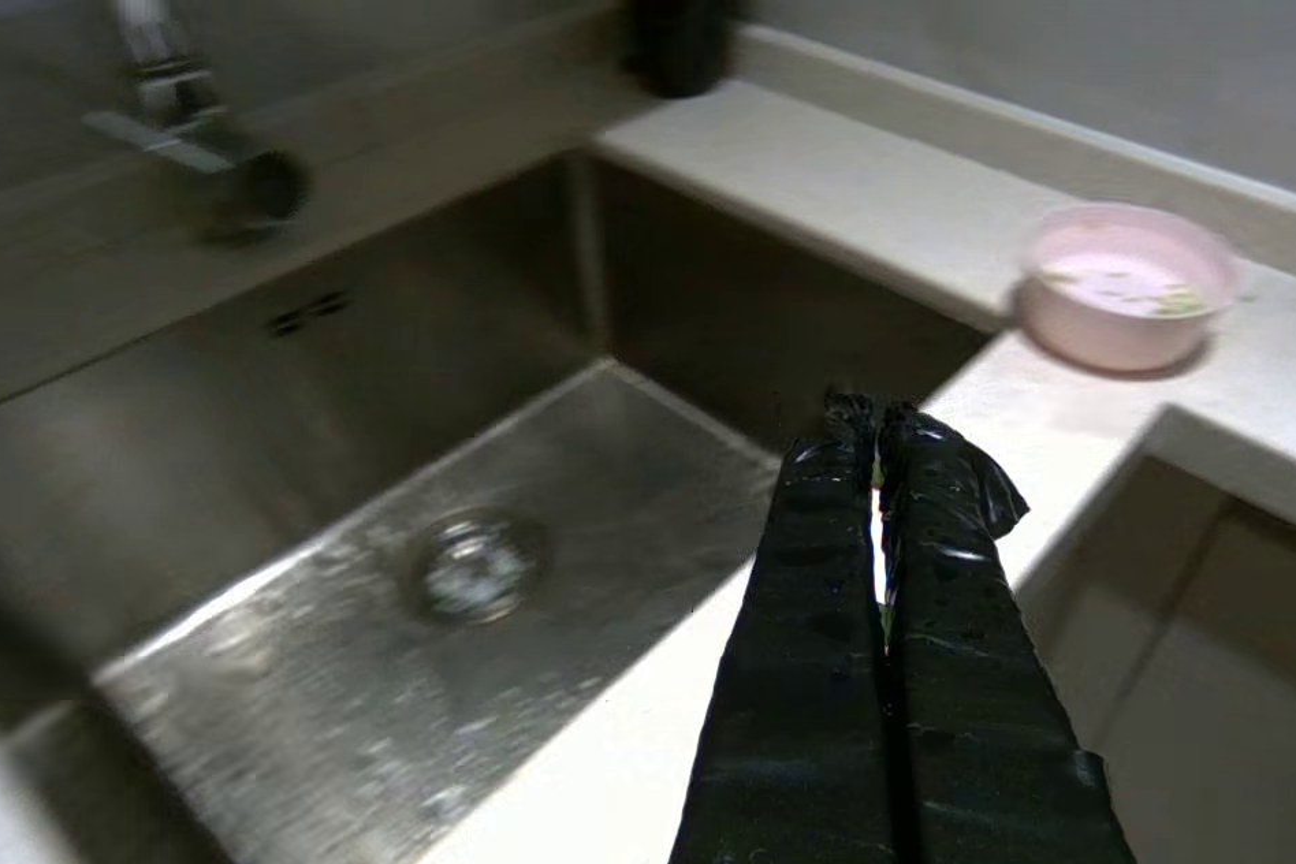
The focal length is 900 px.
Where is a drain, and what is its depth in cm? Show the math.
Position in the image: (480, 548)
Endpoints: (409, 566), (543, 566)
Span in pixels = 543 - 409 = 134 px
Real span ~ 10.0 cm
Distance from the camera = focal length * real span / span in pixels = 900 * 10.0 / 134 = 67.2 cm
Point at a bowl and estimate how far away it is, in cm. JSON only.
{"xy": [1129, 271], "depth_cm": 54.0}
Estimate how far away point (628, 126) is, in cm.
71.6
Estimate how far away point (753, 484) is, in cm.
74.7
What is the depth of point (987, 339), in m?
0.557
